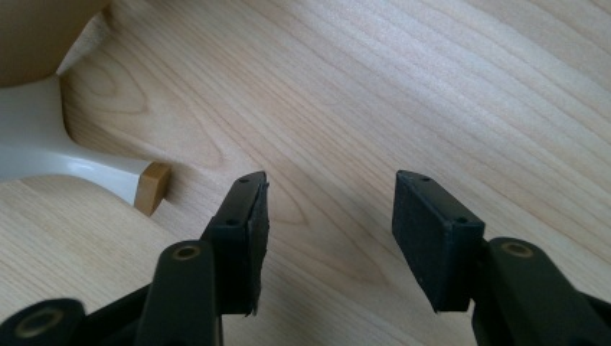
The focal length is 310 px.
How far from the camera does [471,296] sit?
2.77 inches

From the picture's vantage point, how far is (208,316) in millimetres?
49

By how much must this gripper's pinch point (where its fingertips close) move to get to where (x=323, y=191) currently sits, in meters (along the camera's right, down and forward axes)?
(-0.002, 0.001, 0.010)

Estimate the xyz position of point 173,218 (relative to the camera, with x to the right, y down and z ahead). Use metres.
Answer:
(-0.052, 0.018, 0.124)

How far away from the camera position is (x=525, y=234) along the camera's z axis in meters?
0.121

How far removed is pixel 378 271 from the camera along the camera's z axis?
124mm

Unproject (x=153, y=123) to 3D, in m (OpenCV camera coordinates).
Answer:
(-0.059, -0.019, 0.122)

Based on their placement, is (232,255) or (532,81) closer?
(232,255)

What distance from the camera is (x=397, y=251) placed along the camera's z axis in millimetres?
123

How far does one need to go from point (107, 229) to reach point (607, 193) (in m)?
0.196

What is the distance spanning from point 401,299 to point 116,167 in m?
0.116

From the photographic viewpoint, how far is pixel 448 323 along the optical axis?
124 millimetres

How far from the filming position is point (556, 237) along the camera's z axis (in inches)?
4.77

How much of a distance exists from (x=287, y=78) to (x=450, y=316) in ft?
0.373

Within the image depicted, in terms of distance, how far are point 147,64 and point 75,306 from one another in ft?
0.312

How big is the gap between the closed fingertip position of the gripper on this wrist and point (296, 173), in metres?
0.017

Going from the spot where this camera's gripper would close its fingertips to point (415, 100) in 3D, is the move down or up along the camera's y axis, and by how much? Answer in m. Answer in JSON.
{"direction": "up", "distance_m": 0.034}

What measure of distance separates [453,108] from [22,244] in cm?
17.9

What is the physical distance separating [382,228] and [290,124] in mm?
54

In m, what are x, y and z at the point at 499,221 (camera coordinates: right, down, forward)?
(0.076, 0.019, 0.121)

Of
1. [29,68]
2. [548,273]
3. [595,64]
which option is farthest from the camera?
[595,64]

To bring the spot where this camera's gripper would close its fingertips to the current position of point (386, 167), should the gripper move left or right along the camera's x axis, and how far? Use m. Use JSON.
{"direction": "right", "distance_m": 0.023}

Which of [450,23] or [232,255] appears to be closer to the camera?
[232,255]

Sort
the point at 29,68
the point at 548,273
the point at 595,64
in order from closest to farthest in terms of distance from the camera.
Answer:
the point at 548,273 → the point at 29,68 → the point at 595,64

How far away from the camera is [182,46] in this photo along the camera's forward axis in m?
0.120

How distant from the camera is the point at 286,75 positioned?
119 millimetres

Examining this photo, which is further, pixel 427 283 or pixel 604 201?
pixel 604 201
